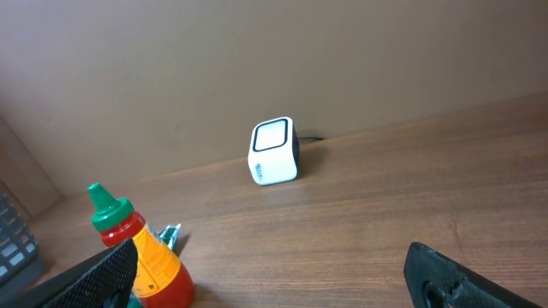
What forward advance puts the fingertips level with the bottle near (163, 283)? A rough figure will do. 15 centimeters.
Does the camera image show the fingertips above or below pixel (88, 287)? In the camera image, the fingertips are above pixel (88, 287).
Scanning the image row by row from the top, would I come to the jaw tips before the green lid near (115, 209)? No.
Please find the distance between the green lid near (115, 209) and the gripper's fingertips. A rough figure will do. About 25 centimeters straight-line.
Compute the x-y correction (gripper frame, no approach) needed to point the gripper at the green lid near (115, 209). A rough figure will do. Move 16 centimeters left and 10 centimeters down.
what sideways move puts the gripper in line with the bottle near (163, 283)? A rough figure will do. Roughly 12 centimeters left.
